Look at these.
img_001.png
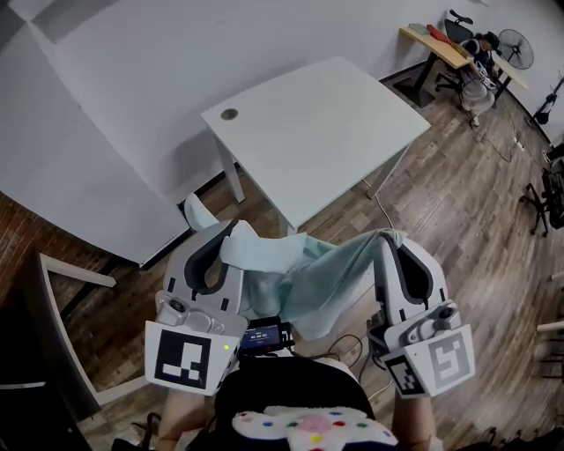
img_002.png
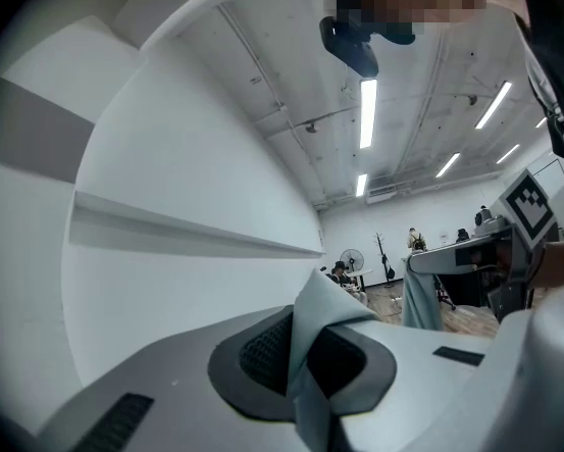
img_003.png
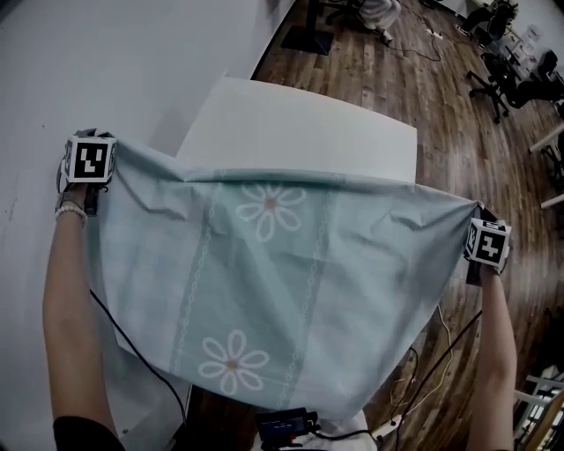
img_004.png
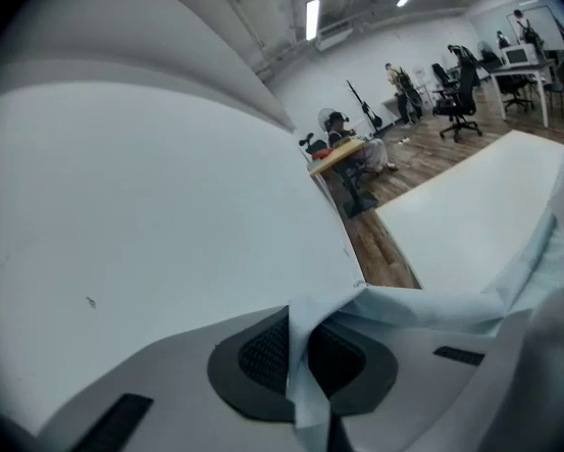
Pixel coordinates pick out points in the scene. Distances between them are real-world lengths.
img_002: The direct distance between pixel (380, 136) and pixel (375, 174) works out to 5.2 feet.
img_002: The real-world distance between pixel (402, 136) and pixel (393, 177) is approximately 6.3 feet.
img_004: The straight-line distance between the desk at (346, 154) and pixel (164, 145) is 4.8 feet.
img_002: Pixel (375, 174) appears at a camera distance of 13.0 feet.
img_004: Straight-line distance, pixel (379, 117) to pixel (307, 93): 6.7 feet.
